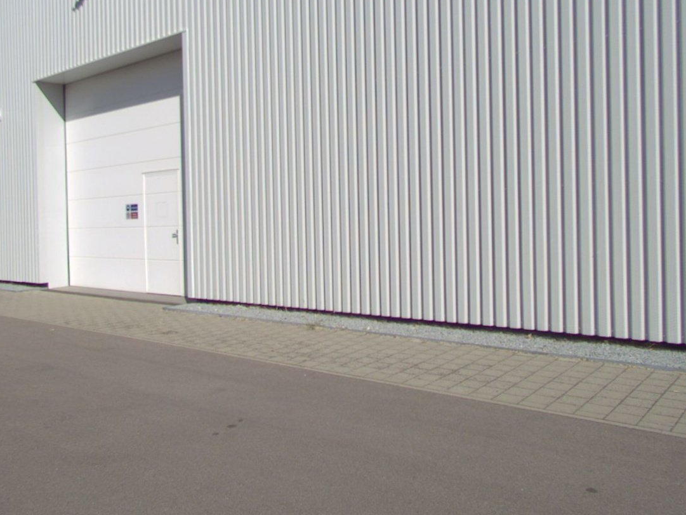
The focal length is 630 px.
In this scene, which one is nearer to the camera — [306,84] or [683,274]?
[683,274]

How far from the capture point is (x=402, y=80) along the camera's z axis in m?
7.52

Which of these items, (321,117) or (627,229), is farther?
(321,117)

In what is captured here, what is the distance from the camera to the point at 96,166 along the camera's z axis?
1279cm

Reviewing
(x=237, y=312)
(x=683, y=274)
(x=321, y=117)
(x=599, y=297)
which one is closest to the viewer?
(x=683, y=274)

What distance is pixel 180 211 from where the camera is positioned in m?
11.2

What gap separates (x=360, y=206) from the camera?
26.4 ft

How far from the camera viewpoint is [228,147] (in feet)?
30.9

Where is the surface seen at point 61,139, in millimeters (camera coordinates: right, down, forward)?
(-6202, -2516, 13441)

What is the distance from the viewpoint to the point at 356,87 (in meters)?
7.98

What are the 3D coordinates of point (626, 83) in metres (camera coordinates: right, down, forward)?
(2.66, -1.60, 6.10)

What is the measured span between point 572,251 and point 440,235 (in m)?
1.45

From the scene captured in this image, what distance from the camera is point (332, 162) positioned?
8207 millimetres

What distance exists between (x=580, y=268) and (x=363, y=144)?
295 centimetres

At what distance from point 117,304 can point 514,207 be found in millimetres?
7128

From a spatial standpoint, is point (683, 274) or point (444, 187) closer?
point (683, 274)

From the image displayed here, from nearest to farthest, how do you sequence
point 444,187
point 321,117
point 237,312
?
point 444,187, point 321,117, point 237,312

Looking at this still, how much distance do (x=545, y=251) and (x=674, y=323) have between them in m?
1.30

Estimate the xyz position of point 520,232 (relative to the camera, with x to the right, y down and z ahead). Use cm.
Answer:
(186, -26, 683)

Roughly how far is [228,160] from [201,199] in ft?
2.78

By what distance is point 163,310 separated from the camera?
9.68 m

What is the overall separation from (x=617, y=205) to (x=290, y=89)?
175 inches

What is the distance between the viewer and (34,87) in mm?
12952
